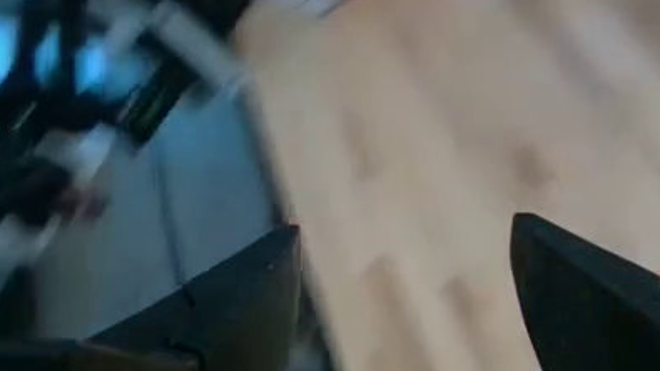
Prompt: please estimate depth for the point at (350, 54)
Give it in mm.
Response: Around 569 mm.

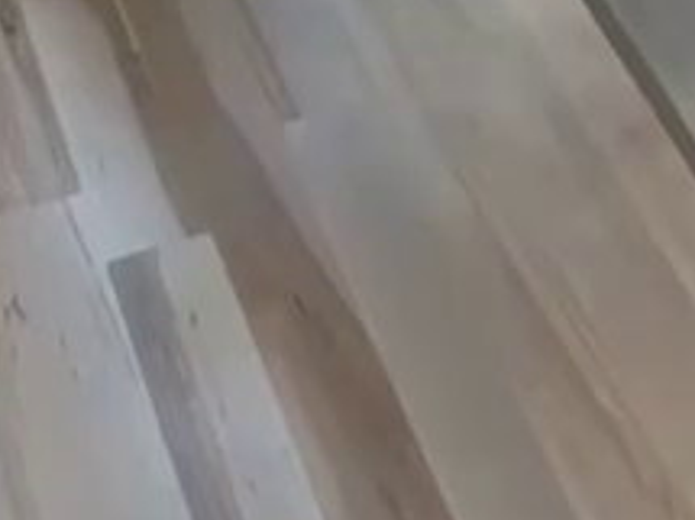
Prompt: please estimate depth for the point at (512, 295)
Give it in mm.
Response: Around 451 mm.

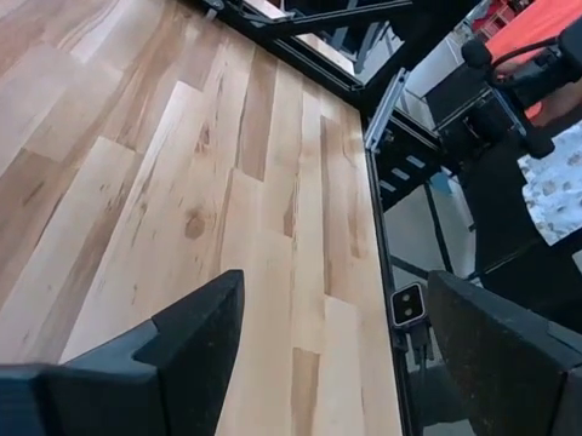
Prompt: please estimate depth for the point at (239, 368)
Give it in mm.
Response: Around 329 mm.

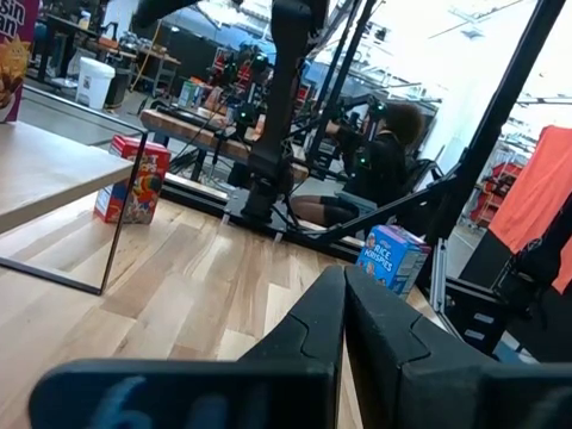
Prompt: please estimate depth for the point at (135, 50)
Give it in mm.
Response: Around 4706 mm.

